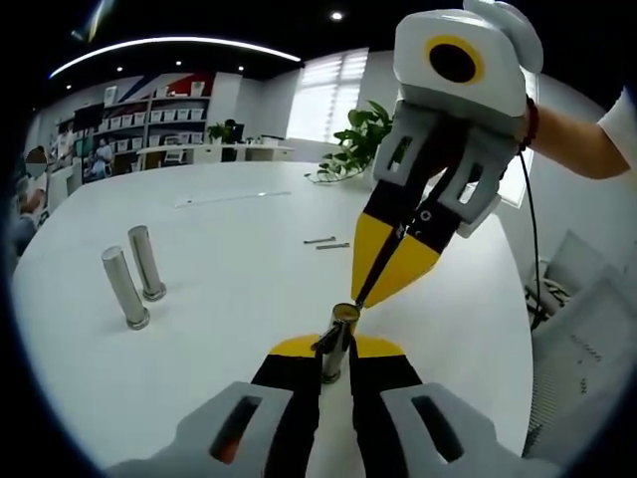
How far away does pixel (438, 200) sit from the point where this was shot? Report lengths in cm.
Measured from the camera, pixel (438, 200) is 9.8 cm away.
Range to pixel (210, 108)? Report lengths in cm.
The camera's distance to pixel (210, 108) comes out to 349.8 cm.
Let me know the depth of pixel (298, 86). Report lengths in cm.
From the viewpoint of this photo, pixel (298, 86) is 333.5 cm away.
